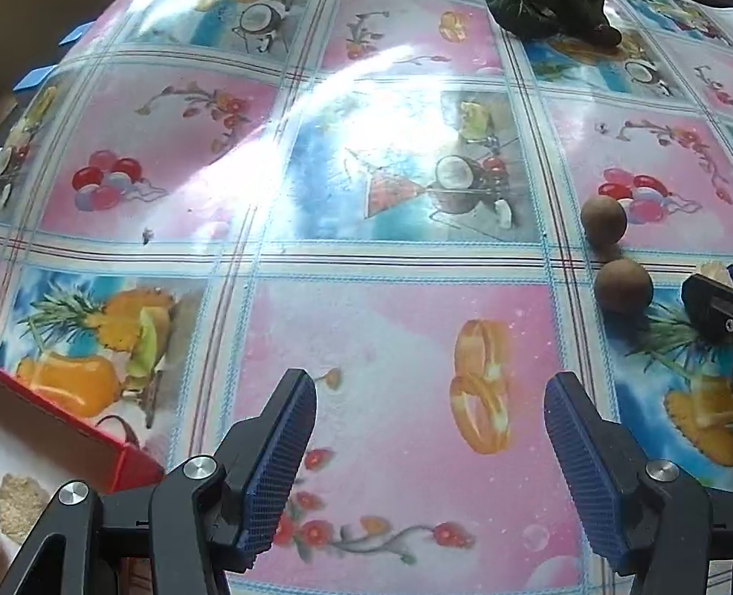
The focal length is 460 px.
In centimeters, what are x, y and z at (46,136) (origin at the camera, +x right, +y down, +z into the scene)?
(-21.3, -9.8, 23.1)

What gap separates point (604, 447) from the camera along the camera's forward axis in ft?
0.25

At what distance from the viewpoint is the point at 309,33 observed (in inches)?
11.40

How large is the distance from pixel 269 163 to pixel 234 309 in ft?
0.30

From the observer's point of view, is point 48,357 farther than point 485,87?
No

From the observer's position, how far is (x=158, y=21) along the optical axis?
26.6 centimetres

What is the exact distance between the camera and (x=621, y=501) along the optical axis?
0.207 feet

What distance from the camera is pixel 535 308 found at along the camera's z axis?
18.1cm

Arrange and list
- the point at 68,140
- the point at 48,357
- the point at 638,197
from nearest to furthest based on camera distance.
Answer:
the point at 48,357 → the point at 638,197 → the point at 68,140

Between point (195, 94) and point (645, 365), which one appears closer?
point (645, 365)

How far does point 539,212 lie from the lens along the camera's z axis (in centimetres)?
20.7

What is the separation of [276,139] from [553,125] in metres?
0.16

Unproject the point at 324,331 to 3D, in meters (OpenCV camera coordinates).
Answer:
(-0.017, 0.014, 0.184)

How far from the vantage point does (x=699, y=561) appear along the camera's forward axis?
4.6 centimetres

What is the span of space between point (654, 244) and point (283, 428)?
7.65 inches

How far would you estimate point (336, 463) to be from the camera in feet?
0.51

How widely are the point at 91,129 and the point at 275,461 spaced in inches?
10.03

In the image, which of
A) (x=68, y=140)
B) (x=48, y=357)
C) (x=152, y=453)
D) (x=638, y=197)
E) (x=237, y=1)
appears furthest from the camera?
(x=237, y=1)

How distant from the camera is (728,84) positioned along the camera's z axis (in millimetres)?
278

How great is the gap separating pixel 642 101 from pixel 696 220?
11.5 cm

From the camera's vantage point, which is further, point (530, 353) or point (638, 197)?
point (638, 197)

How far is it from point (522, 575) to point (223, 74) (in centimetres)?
31.0

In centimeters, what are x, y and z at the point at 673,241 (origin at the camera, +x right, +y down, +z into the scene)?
(15.4, -2.7, 19.3)
